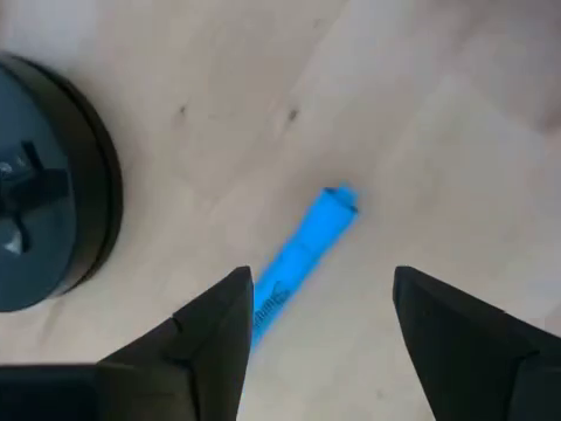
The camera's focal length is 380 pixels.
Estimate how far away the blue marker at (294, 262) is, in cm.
16.0
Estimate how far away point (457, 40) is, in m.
0.142
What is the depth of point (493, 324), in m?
0.069
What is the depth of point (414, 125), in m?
0.148
